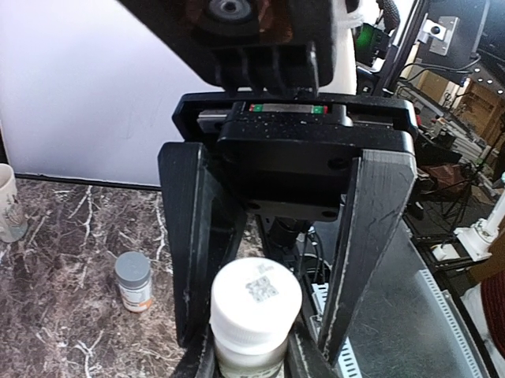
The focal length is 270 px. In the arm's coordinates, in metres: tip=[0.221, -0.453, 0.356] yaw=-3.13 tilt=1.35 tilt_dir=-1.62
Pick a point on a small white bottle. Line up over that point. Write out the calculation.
Small white bottle: pixel (256, 294)
Where the gripper would land: (252, 333)
Offset right in the image ≈ -0.007 m
Offset up in the image ≈ -0.001 m
Image right, in the arm's axes = (cos(yaw), sin(yaw)) = (cos(-3.13), sin(-3.13)) = (-1.000, -0.012)
Image up, in the arm's axes = (-sin(yaw), cos(yaw)) = (0.012, -1.000)
Move = offset right × image right + offset up × image up = -0.007 × (-1.000, -0.012) + (-0.001) × (0.012, -1.000) = (0.007, 0.001) m
New position = tip + move = (0.221, -0.453) + (0.007, 0.001) = (0.228, -0.452) m
Length of the move = √(0.007² + 0.001²) = 0.007 m
Lined up already (within 0.02 m)? 0.007 < 0.02, so yes
